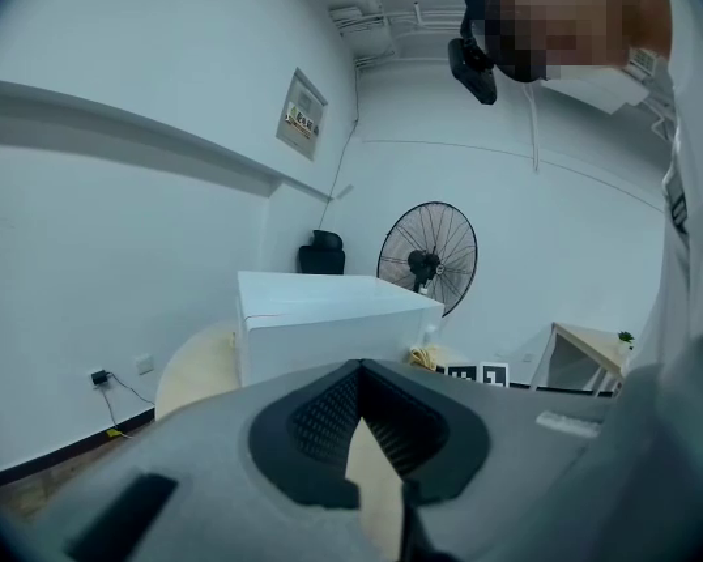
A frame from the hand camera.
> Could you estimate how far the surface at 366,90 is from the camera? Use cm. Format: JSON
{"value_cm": 153.4}
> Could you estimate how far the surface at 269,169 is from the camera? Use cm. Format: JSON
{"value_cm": 104.5}
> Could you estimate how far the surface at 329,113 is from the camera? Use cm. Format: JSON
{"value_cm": 133.0}
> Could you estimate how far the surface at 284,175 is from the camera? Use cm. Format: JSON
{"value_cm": 116.7}
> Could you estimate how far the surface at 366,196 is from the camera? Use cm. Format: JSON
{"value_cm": 173.9}
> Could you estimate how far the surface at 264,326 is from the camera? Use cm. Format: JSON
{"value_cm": 23.6}
